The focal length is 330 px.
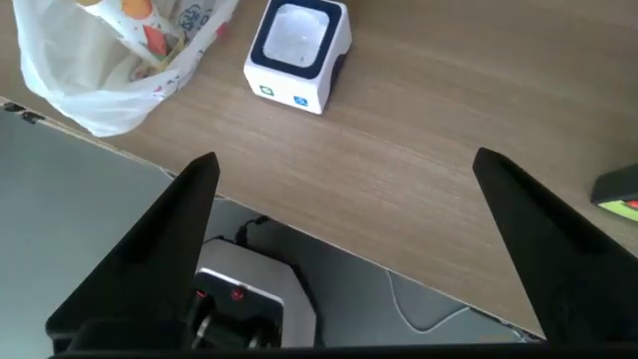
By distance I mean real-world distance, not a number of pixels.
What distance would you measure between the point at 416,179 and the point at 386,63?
0.513ft

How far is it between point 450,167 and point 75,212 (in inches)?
55.93

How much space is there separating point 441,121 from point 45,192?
5.084 ft

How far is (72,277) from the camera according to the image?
1195 millimetres

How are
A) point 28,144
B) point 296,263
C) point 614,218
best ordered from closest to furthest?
point 614,218 < point 296,263 < point 28,144

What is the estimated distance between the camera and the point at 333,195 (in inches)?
15.16

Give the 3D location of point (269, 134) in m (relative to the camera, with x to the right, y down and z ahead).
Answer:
(-0.062, -0.055, 0.413)

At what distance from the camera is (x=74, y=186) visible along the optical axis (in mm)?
1290

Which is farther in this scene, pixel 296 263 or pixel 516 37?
pixel 296 263

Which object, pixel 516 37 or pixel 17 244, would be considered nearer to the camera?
pixel 516 37

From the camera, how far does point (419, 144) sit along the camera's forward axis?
0.388m

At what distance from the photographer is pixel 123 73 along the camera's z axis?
1.463 ft

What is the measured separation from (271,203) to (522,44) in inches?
14.51

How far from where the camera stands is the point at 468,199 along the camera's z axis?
0.366 meters

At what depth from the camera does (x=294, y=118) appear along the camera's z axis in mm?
414

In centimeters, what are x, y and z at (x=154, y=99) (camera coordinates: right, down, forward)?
(-20.5, -9.7, 40.4)

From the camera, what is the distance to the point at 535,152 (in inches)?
14.56

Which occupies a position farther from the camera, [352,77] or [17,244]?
[17,244]

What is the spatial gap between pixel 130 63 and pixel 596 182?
1.950ft

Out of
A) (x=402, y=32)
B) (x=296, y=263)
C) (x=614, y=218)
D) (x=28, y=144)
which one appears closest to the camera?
(x=614, y=218)

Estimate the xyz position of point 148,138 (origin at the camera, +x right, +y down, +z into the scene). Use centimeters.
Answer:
(-22.7, -5.2, 43.3)

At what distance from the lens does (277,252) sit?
43.08 inches

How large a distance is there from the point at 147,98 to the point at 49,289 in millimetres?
1235
